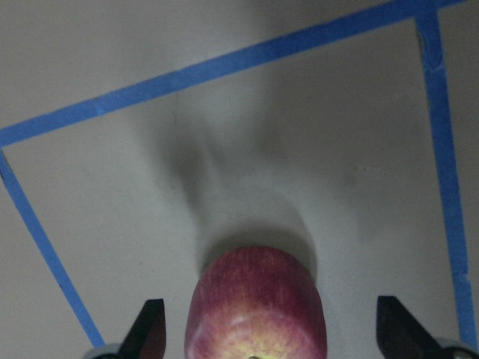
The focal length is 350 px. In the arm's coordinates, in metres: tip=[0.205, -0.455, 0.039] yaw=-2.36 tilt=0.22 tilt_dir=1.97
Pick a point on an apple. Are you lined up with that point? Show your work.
Apple: at (257, 310)
Going straight down, the gripper lands at: (268, 305)
Gap right in the image ≈ -0.005 m
Gap up in the image ≈ 0.004 m
Image right, in the arm's axes = (cos(yaw), sin(yaw)) = (cos(-2.36), sin(-2.36)) = (-0.710, -0.704)
Image up, in the arm's axes = (-sin(yaw), cos(yaw)) = (0.704, -0.710)
Move = gap right × image right + gap up × image up = -0.005 × (-0.710, -0.704) + 0.004 × (0.704, -0.710) = (0.006, 0.001) m
New position = tip + move = (0.205, -0.455) + (0.006, 0.001) = (0.211, -0.454) m
Length of the move = √(0.006² + 0.001²) = 0.006 m
Lined up (within 0.02 m)? 0.006 < 0.02, so yes
